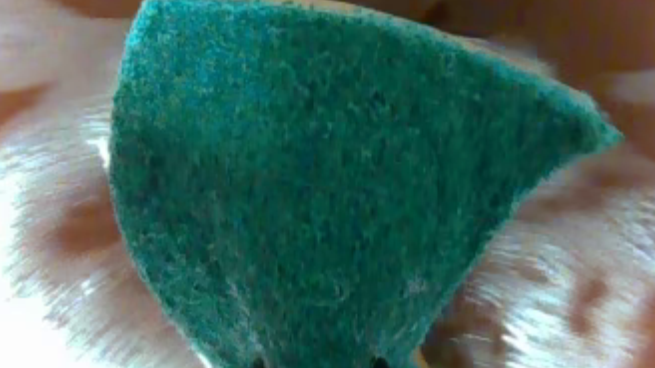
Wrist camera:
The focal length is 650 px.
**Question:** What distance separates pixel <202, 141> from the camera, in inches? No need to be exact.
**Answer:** I'd estimate 4 in.

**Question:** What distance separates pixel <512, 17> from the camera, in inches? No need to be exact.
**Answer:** I'd estimate 4 in.

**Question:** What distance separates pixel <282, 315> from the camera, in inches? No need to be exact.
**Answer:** I'd estimate 3 in.

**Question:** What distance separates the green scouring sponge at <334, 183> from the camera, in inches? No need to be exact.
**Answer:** I'd estimate 3 in.

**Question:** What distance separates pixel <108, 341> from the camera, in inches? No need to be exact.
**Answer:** I'd estimate 4 in.

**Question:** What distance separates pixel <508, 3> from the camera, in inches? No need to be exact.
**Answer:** I'd estimate 4 in.

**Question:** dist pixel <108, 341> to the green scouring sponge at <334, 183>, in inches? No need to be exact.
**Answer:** Just about 2 in.

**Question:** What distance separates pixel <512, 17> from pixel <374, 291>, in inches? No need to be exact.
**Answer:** Best guess: 2 in.

